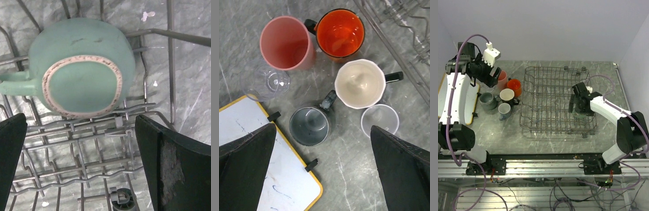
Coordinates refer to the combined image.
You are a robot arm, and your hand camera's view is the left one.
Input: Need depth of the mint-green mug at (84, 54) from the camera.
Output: Approximately 110 millimeters.
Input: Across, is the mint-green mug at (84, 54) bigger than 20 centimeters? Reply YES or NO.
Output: NO
